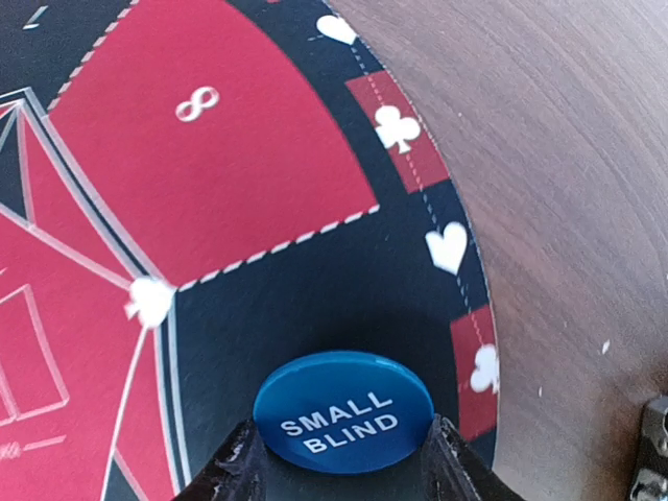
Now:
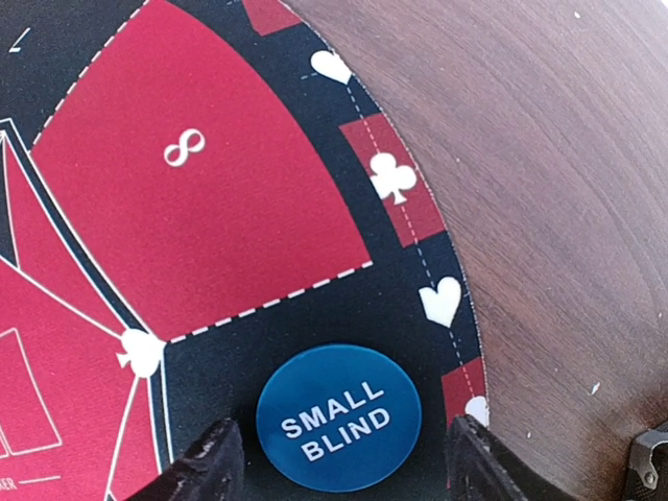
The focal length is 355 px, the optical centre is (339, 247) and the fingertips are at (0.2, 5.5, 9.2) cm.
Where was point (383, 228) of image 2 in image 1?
[389, 174]
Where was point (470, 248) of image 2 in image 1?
[474, 198]
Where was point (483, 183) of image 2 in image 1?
[485, 137]
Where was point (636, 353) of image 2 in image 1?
[644, 313]
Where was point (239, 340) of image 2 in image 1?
[247, 286]
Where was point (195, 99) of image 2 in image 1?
[207, 61]
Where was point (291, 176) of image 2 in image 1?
[299, 128]
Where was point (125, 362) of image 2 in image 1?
[133, 313]
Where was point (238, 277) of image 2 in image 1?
[248, 222]
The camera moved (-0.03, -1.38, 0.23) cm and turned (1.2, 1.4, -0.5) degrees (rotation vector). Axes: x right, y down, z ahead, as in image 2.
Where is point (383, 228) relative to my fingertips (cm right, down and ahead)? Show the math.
Match in image 1: (389, 174)
Lens distortion: small
Corrected for the turn = (389, 174) rotated by (-1.2, -1.4, 0.5) degrees = (381, 182)
Disparity in y = 182 - 228 = -46 px
Pixels from centre = 182 - 247 = -65 px
Depth = (focal length * move down - pixels from centre * move ahead) / disparity = (355 * (-1.38) - (-65) * 0.23) / (-46) = (-489.9 - (-14.95)) / (-46) = -474.95 / (-46) = 10.3 cm
Right of the camera = (x - centre x) * depth / focal length = (383 - 339) * 10.3 / 355 = 1.3 cm
Down from the camera = (y - centre y) * depth / focal length = (228 - 247) * 10.3 / 355 = -0.6 cm
Offset = (right, down, depth) - fingertips = (1.3, -0.6, 10.3) - (0.2, 5.5, 9.2) = (1.1, -6.1, 1.1) cm
Between the fingers? no
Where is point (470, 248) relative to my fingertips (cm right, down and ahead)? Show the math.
Match in image 1: (474, 198)
Lens distortion: small
Corrected for the turn = (474, 198) rotated by (-1.2, -1.4, 0.5) degrees = (464, 207)
Disparity in y = 207 - 248 = -41 px
Pixels from centre = 207 - 247 = -40 px
Depth = (focal length * move down - pixels from centre * move ahead) / disparity = (355 * (-1.38) - (-40) * 0.23) / (-41) = (-489.9 - (-9.2)) / (-41) = -480.7 / (-41) = 11.7 cm
Right of the camera ≈ 4.5 cm
Down from the camera ≈ 0.0 cm
Offset = (right, down, depth) - fingertips = (4.5, 0.0, 11.7) - (0.2, 5.5, 9.2) = (4.3, -5.5, 2.5) cm
Between the fingers? no
